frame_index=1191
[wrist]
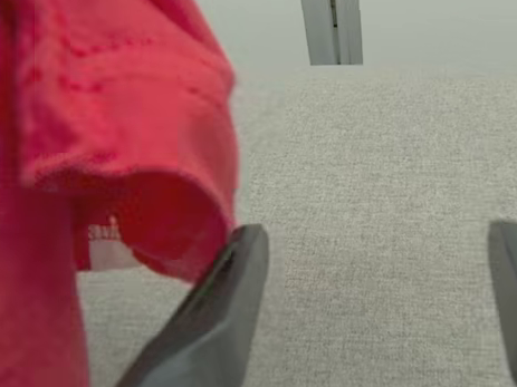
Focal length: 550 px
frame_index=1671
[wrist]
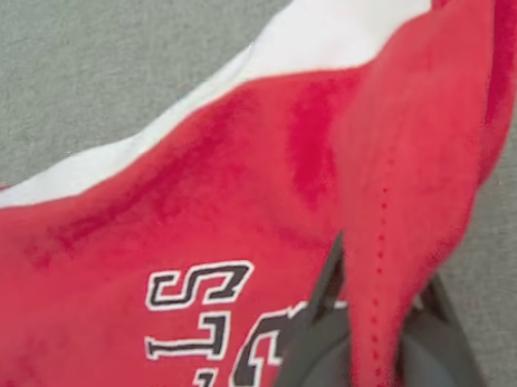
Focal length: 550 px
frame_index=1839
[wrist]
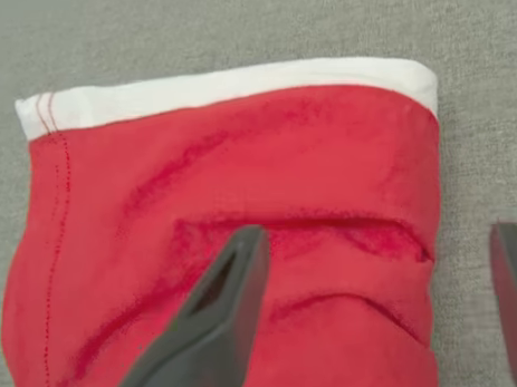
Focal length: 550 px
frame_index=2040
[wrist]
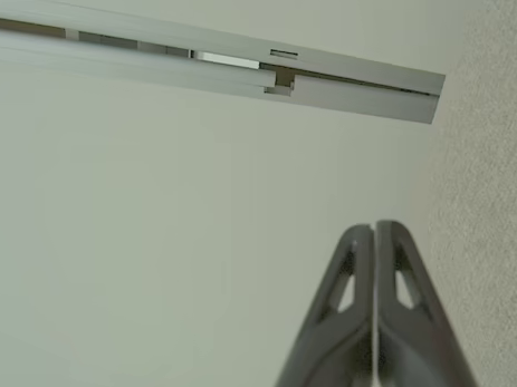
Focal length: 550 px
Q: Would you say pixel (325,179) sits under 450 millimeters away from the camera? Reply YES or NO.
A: NO
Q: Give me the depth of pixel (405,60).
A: Roughly 720 millimeters
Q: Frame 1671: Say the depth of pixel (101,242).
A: Roughly 166 millimeters
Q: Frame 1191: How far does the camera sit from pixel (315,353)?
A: Roughly 208 millimeters
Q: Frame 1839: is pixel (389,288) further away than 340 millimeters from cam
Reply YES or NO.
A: NO
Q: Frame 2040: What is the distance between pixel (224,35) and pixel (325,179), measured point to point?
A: Roughly 249 millimeters
